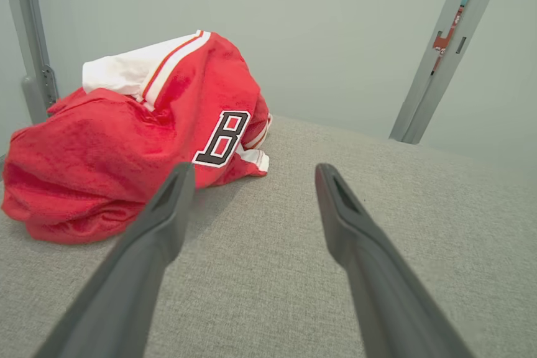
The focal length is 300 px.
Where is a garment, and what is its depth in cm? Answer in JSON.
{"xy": [166, 108], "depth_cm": 26.1}
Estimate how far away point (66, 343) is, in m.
0.05
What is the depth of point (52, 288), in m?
0.20
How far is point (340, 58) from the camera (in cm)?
68.3
